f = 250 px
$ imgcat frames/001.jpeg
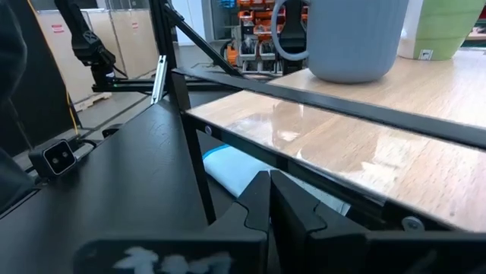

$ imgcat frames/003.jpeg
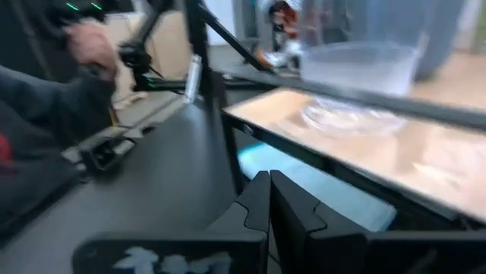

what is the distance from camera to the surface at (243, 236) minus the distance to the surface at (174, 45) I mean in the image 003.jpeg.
-3.590 m

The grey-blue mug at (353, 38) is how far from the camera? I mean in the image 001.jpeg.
0.215 m

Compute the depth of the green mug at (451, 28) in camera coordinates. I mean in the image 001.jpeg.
0.264 m

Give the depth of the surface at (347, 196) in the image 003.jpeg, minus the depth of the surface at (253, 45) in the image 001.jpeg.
-1.912 m

